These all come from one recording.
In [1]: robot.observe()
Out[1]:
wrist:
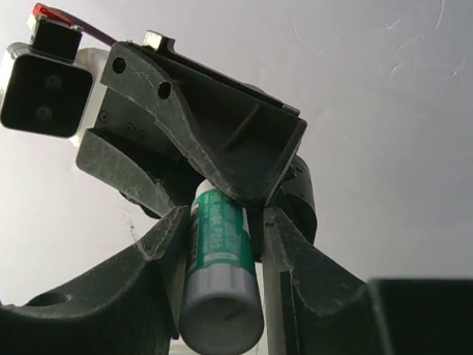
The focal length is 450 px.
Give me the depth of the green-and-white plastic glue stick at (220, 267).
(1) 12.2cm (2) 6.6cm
(1)

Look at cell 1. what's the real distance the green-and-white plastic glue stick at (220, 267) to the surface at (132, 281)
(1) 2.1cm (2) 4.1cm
(2)

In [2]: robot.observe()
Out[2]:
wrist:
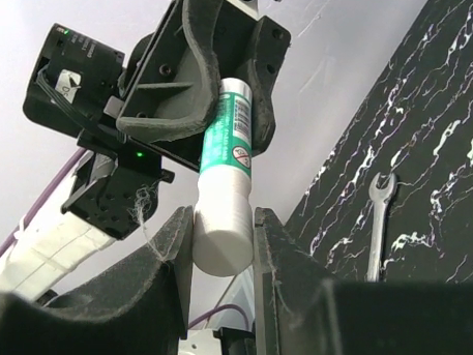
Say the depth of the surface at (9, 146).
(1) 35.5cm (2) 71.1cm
(2)

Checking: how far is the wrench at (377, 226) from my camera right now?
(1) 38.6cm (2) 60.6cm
(2)

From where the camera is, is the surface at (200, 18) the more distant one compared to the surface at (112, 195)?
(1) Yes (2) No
(2)

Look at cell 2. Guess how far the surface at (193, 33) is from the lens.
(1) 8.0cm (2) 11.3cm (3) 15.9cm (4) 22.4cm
(4)

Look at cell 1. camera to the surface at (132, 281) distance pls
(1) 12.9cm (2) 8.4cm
(2)

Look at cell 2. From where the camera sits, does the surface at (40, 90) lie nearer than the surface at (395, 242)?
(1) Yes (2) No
(1)

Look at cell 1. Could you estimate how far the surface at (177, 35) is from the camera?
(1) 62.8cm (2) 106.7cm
(1)

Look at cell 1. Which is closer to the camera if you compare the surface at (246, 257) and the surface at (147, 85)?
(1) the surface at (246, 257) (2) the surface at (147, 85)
(1)

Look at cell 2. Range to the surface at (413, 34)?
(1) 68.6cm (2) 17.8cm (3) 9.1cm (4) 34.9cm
(1)

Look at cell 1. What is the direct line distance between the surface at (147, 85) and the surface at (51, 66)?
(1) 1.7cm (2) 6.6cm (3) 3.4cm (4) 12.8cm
(2)

